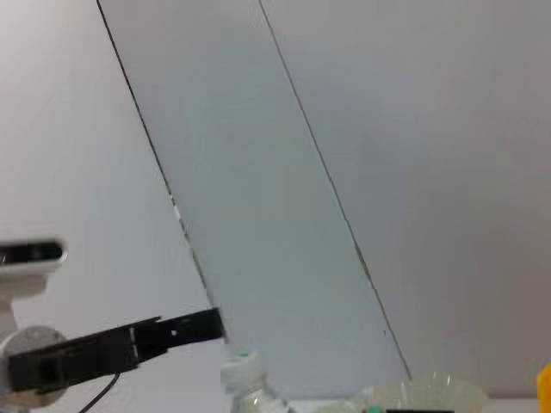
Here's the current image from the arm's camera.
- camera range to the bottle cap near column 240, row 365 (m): 0.377
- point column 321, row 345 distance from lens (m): 0.796
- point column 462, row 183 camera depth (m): 0.566
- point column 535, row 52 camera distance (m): 0.484
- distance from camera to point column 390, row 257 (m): 0.661
